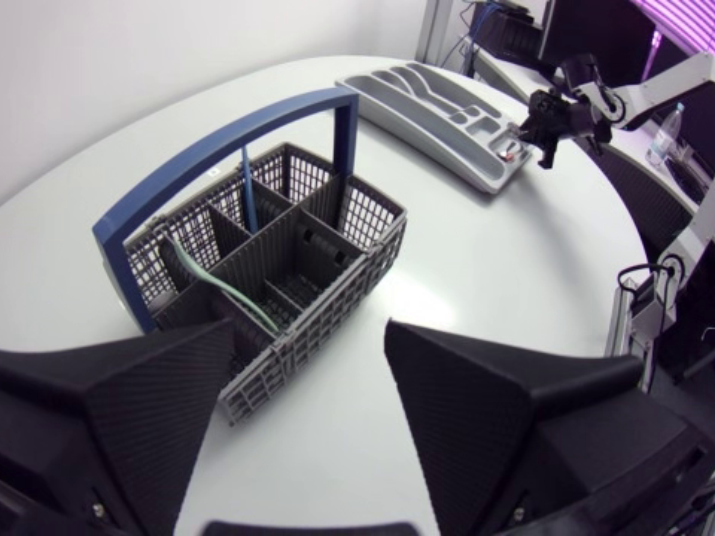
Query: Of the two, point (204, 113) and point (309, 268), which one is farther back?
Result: point (204, 113)
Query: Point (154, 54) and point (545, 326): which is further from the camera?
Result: point (154, 54)
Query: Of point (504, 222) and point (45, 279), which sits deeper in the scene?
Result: point (504, 222)
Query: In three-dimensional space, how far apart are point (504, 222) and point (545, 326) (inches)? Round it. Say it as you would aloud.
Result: seven inches
